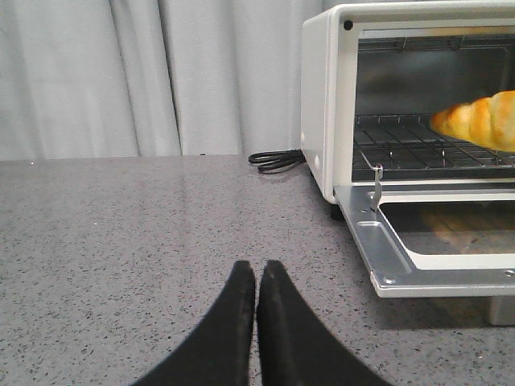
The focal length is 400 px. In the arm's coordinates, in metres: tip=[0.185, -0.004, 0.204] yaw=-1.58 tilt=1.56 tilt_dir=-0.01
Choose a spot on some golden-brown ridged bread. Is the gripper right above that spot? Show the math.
Golden-brown ridged bread: at (484, 122)
Going straight down, the gripper lands: below the picture
Error right in the picture ≈ 0.207 m
Error up in the picture ≈ 0.251 m
Picture right, in the arm's axes = (cos(yaw), sin(yaw)) = (cos(-1.58), sin(-1.58)) = (-0.009, -1.000)
Picture up, in the arm's axes = (-sin(yaw), cos(yaw)) = (1.000, -0.009)
Move = error right × picture right + error up × picture up = 0.207 × (-0.009, -1.000) + 0.251 × (1.000, -0.009) = (0.249, -0.209) m
New position = tip + move = (0.185, -0.004) + (0.249, -0.209) = (0.434, -0.213) m
Distance to move = √(0.249² + (-0.209)²) = 0.325 m
Lined up (within 0.02 m)? 0.325 ≥ 0.02, so no
